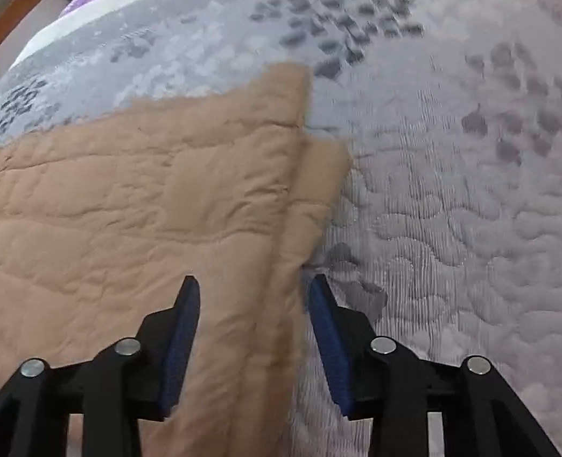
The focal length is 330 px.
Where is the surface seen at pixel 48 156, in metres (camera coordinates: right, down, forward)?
(-0.255, -0.075, 0.291)

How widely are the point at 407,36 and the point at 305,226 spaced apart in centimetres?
23.3

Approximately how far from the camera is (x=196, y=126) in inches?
9.40

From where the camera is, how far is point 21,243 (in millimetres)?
247

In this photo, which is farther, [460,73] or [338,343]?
[460,73]

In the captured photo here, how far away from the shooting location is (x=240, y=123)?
22.2 centimetres

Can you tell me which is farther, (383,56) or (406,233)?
(383,56)

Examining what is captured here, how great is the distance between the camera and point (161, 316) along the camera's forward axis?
9.0 centimetres

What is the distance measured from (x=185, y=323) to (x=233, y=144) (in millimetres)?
151

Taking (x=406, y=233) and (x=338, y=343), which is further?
(x=406, y=233)

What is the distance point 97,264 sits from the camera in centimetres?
20.9

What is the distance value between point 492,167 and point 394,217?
0.085 m

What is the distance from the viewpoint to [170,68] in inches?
13.19

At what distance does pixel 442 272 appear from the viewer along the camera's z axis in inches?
7.25

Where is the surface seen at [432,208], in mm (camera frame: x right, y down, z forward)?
(100, -11, 200)

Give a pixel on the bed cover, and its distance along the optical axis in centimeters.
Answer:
(494,182), 19.3 centimeters

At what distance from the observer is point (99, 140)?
27.2cm

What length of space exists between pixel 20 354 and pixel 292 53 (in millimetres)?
377
